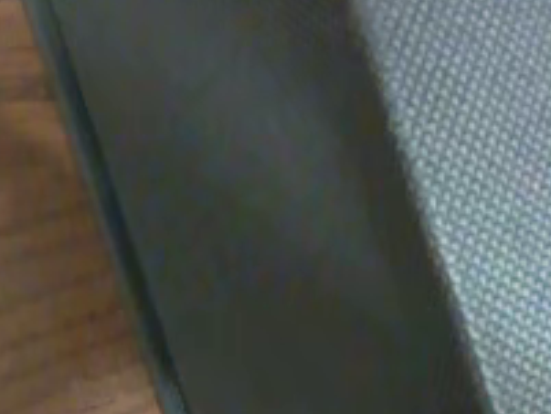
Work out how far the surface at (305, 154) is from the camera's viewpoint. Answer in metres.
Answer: Estimated at 0.093 metres.
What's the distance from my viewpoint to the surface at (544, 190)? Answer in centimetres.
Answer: I'd say 8.4 centimetres.
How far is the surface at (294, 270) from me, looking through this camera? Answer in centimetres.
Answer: I'd estimate 10.1 centimetres.
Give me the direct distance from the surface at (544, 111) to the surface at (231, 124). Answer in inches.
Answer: About 1.4 inches, straight-line.
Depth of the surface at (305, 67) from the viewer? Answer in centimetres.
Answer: 9.0 centimetres, roughly.
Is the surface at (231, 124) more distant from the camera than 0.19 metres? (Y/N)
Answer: N
